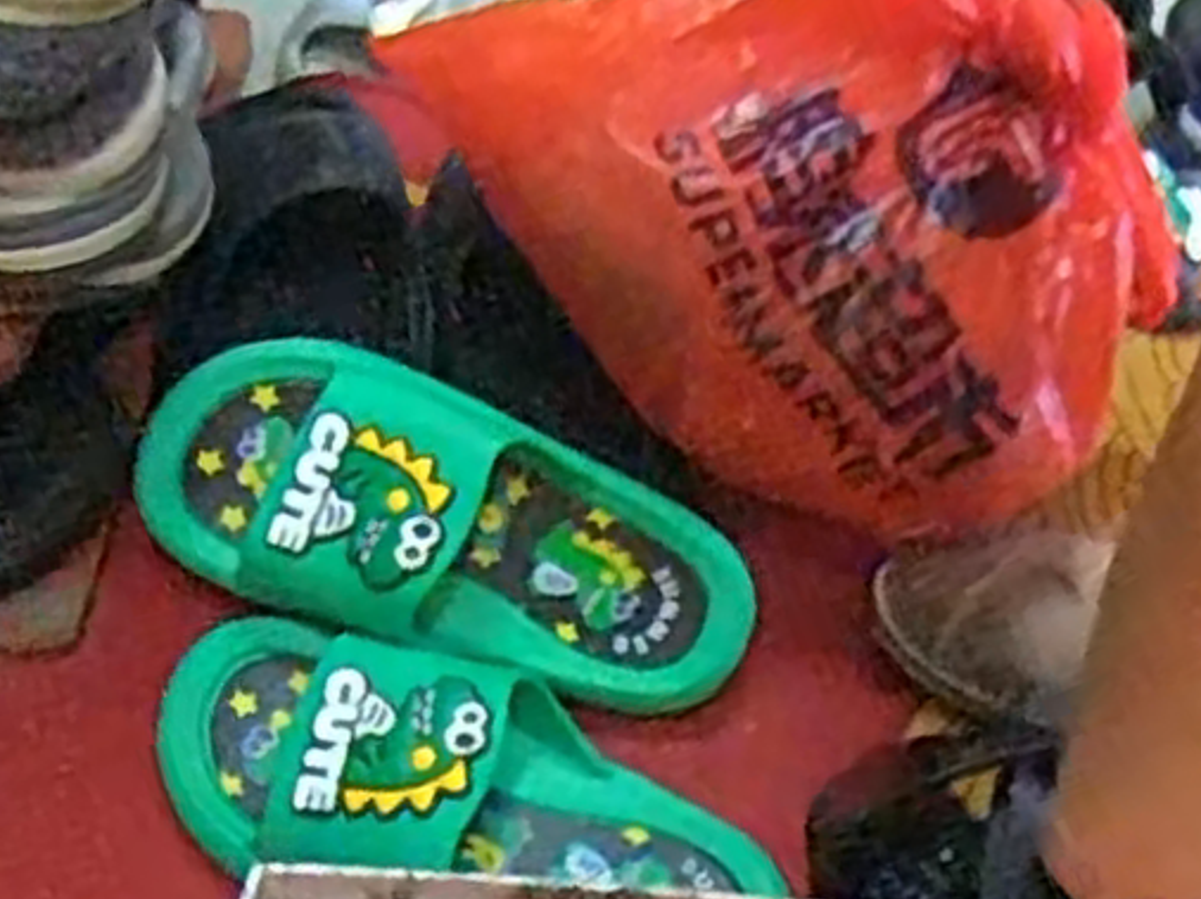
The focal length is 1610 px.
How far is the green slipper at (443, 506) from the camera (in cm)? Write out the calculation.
Edges: (148, 425), (757, 626)
True size across the line of sight ≈ 23.5 cm
Size in the image = √((757 − 148)² + (626 − 425)²) = 641 px
Distance from the camera = focal length × true size / size in the image = 1610 × 23.5 / 641 = 59.0 cm
